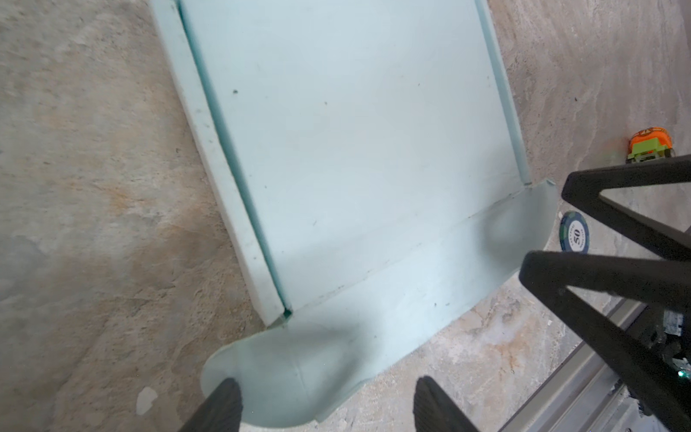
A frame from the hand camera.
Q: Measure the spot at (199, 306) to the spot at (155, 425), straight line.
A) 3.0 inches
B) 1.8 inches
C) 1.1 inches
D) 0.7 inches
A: B
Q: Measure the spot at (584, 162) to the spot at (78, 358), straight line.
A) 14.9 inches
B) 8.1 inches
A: A
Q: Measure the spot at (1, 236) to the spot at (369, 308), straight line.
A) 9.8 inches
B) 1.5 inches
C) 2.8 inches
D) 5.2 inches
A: D
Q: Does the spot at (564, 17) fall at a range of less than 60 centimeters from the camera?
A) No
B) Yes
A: B
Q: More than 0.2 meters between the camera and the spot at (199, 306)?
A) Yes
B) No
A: B
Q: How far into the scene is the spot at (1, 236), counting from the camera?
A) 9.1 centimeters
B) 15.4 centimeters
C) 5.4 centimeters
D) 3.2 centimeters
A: A
